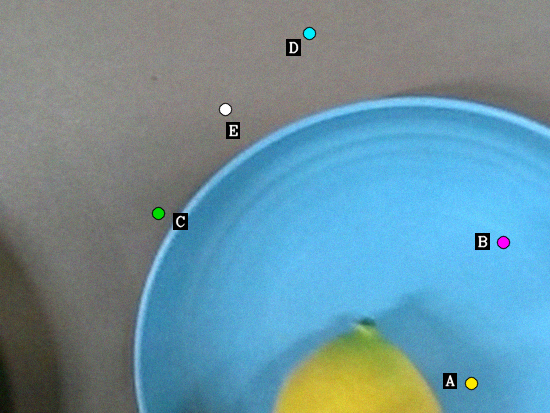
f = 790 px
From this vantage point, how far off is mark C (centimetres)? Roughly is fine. 31 cm
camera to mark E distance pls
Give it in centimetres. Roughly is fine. 29 cm
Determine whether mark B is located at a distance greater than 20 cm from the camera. yes
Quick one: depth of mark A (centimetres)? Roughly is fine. 28 cm
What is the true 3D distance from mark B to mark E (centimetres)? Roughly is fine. 11 cm
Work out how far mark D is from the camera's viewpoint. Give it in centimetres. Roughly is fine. 28 cm
